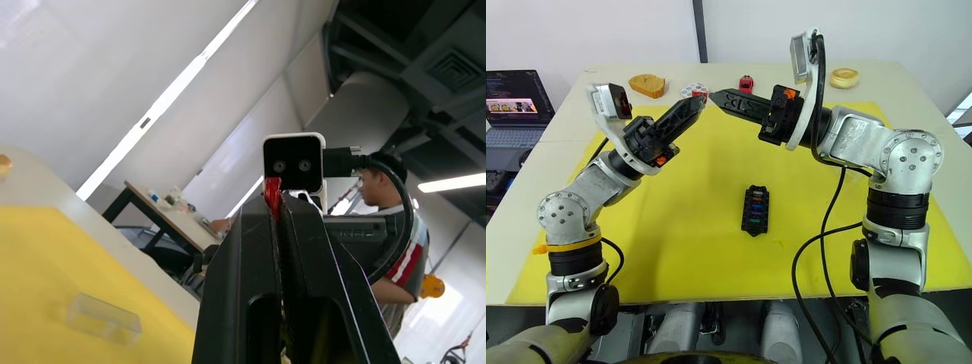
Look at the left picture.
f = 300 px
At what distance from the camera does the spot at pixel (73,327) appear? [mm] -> I'd estimate 333 mm.
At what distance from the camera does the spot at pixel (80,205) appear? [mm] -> I'd estimate 735 mm.
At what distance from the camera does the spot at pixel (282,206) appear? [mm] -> I'd estimate 89 mm.
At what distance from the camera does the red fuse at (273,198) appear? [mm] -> I'd estimate 97 mm.
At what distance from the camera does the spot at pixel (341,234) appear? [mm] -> I'd estimate 181 mm.
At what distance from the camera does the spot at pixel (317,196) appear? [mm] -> I'd estimate 214 mm.
